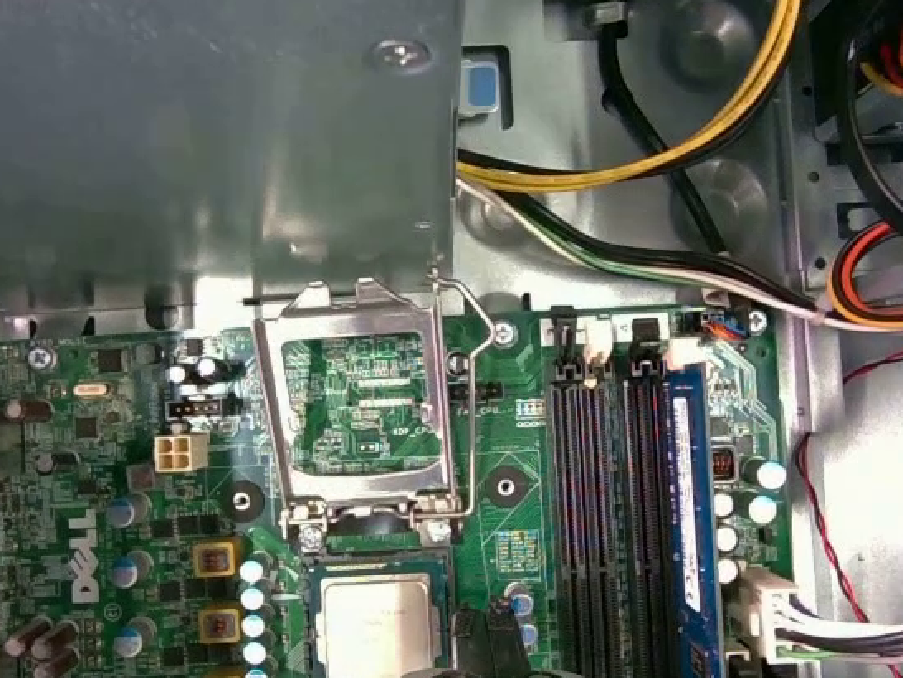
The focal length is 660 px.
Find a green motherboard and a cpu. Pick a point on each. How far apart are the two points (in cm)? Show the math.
Green motherboard: at (119, 521), depth ≈ 17.7 cm
Cpu: at (379, 630), depth ≈ 18.0 cm
Offset in the image plane ≈ 7.7 cm
Depth offset = 18.0 - 17.7 = 0.3 cm
Distance = sqrt(offset in the image plane^2 + depth offset^2) = sqrt(7.7^2 + 0.3^2) = 7.7 cm
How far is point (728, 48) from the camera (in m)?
0.20
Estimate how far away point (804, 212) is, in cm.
19.4
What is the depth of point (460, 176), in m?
0.18
